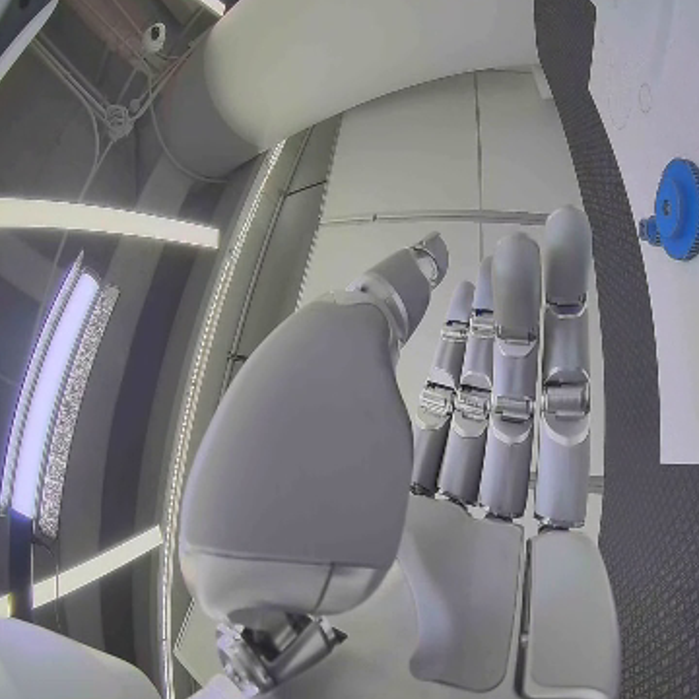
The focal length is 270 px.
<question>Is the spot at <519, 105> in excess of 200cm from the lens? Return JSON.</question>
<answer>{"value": false}</answer>
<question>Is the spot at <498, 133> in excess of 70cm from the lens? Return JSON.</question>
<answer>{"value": true}</answer>
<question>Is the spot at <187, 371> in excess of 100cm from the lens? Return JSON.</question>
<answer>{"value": true}</answer>
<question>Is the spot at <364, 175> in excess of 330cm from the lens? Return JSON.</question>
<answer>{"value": false}</answer>
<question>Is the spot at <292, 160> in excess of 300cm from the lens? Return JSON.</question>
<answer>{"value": false}</answer>
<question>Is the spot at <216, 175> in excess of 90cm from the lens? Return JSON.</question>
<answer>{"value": true}</answer>
